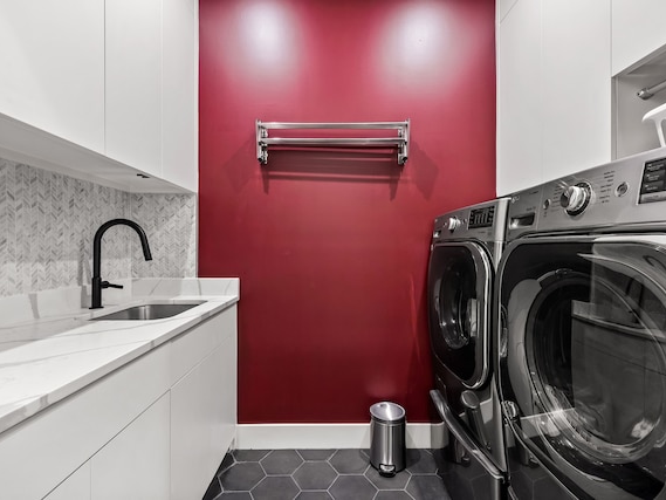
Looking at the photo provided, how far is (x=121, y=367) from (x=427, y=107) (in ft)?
6.17

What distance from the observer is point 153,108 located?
135 centimetres

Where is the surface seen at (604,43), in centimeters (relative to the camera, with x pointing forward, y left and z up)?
(118, -94, 71)

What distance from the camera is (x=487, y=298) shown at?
1.19m

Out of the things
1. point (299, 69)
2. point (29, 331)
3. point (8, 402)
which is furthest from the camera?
point (299, 69)

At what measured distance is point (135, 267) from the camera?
73.2 inches

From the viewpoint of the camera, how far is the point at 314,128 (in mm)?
1809

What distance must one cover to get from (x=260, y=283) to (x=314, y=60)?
1.30 metres

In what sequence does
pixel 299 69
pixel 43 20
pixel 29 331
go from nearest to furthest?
1. pixel 43 20
2. pixel 29 331
3. pixel 299 69

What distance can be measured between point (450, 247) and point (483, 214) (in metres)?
0.28

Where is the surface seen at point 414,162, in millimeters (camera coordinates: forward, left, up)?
(1930, -467, 499)

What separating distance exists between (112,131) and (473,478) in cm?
172

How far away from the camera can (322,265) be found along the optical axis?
75.7 inches

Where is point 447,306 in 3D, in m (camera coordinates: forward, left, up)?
(1.61, -0.54, -0.27)

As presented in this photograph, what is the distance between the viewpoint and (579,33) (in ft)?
4.25

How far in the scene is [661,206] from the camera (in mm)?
619

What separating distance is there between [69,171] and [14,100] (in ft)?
2.42

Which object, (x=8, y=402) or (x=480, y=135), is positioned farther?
(x=480, y=135)

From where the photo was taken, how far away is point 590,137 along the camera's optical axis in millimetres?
1247

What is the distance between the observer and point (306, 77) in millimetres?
1912

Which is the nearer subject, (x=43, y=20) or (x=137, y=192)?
(x=43, y=20)

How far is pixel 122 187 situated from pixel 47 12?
1.02m

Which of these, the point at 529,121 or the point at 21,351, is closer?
the point at 21,351
